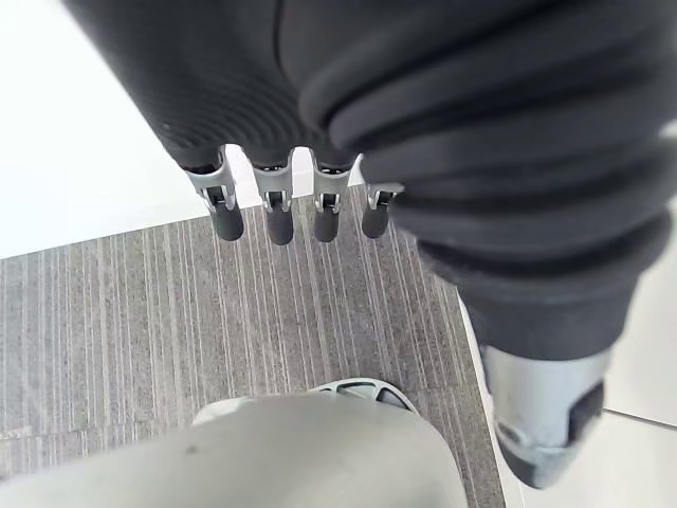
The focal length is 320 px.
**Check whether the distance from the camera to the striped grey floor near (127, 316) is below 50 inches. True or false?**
true

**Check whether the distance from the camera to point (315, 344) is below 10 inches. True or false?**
false

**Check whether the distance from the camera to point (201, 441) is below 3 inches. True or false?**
false

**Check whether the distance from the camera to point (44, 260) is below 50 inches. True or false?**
true

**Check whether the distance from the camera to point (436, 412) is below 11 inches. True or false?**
false

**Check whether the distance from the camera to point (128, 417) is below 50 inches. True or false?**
true

